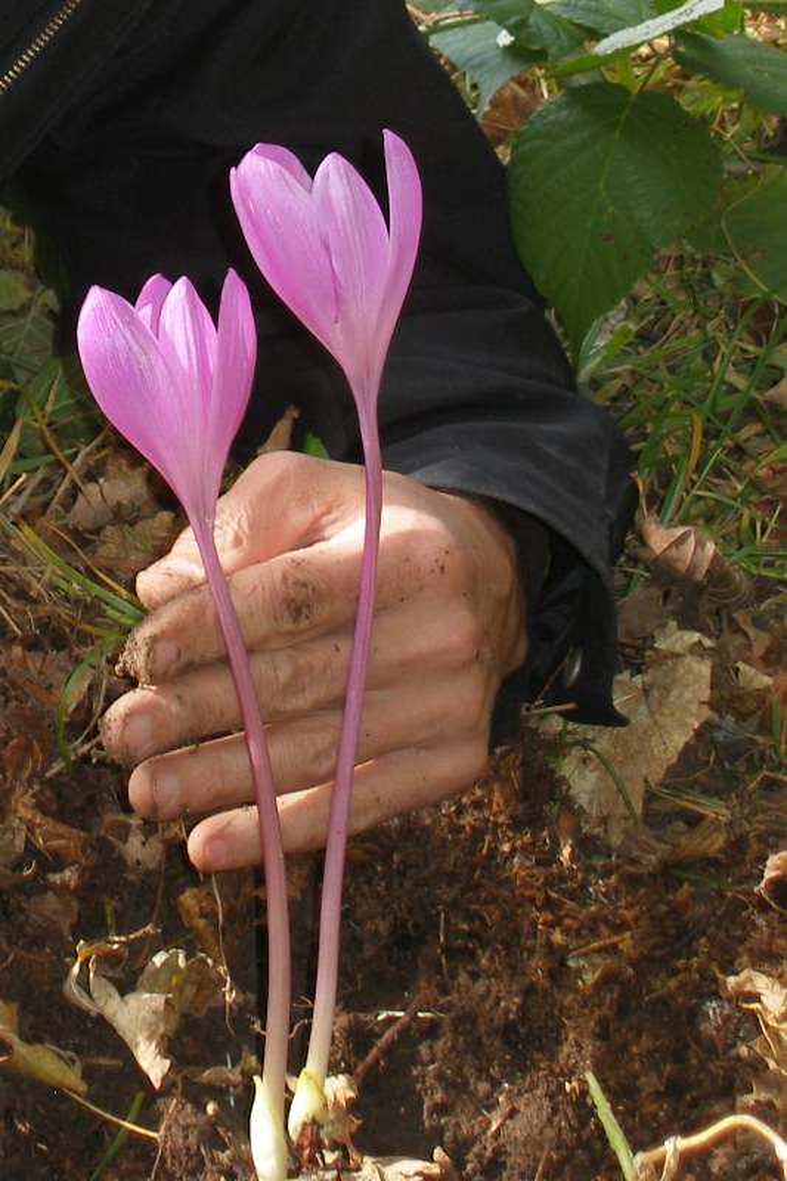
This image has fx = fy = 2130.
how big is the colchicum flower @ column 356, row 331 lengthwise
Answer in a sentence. I'd put the colchicum flower @ column 356, row 331 at 0.189 meters.
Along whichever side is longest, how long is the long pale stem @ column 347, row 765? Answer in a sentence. It measures roughly 0.146 meters.
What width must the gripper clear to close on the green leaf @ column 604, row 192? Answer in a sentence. That'd be about 0.072 meters.
